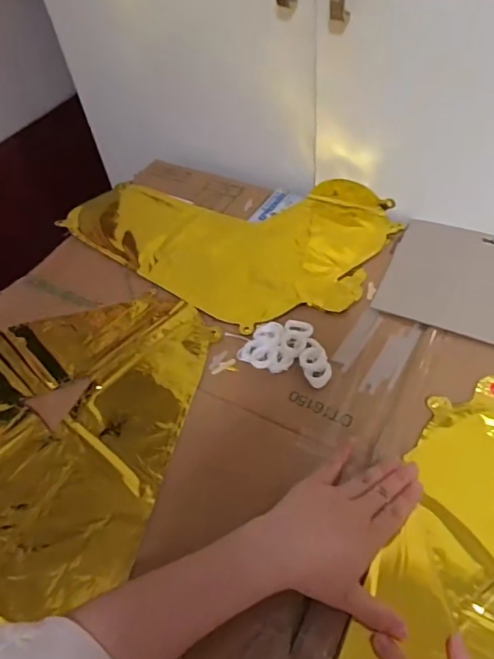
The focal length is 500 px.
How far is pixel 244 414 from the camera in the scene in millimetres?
486

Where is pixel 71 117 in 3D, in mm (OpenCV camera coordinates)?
(-346, -418, 987)

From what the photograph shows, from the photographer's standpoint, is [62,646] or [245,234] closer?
[62,646]

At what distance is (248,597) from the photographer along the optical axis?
13.43 inches

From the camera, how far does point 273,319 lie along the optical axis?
55.1 cm

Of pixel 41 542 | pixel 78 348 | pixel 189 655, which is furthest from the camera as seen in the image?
pixel 78 348

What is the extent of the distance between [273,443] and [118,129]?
710mm

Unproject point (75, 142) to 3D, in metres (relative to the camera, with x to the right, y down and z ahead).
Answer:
(-0.346, -0.377, 1.009)

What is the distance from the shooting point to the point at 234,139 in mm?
895

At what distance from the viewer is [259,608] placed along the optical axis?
38.5 cm

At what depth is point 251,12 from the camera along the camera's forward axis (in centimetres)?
79.7

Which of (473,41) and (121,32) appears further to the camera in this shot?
(121,32)

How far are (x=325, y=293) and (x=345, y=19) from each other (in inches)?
10.83

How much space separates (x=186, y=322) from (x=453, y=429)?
0.291m

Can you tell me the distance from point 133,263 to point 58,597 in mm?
378

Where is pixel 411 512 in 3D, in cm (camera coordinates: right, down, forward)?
(13.5, 15.0, 41.3)

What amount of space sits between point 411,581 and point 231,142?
755 mm

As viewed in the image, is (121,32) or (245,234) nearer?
(245,234)

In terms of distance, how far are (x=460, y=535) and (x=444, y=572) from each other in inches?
1.27

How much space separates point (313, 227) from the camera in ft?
2.151

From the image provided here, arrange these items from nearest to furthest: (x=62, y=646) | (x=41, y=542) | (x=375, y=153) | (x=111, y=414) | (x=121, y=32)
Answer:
(x=62, y=646) → (x=41, y=542) → (x=111, y=414) → (x=375, y=153) → (x=121, y=32)

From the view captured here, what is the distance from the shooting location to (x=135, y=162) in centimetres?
95.0

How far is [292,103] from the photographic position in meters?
0.654
